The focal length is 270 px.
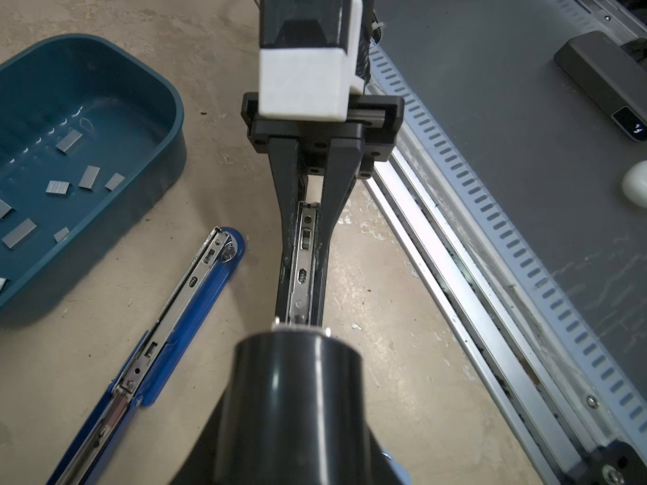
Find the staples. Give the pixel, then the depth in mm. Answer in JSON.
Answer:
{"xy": [20, 233], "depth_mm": 209}

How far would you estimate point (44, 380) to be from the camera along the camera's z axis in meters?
0.191

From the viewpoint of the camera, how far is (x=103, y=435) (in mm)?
173

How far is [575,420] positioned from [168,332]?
0.361 m

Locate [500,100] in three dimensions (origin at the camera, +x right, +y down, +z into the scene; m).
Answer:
(0.235, -0.181, 0.400)

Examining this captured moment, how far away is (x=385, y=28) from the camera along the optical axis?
41.1cm

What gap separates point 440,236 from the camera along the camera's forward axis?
1.055ft

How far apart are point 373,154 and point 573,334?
27.5cm

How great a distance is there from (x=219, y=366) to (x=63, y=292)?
14.5cm

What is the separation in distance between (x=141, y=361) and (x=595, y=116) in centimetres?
59.9

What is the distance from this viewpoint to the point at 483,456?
0.255 m

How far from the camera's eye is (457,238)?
1.053 feet

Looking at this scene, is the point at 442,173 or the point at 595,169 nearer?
the point at 442,173

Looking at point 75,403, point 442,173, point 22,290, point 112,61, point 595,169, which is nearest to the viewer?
point 22,290

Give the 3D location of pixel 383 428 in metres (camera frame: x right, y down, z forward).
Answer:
(0.048, 0.145, 0.241)

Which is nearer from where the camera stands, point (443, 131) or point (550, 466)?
point (550, 466)

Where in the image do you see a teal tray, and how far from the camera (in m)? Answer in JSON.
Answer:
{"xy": [176, 109], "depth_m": 0.218}

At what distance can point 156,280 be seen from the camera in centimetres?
23.3

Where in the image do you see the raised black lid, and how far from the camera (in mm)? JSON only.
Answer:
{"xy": [297, 378], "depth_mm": 55}

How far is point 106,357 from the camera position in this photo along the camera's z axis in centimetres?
20.6
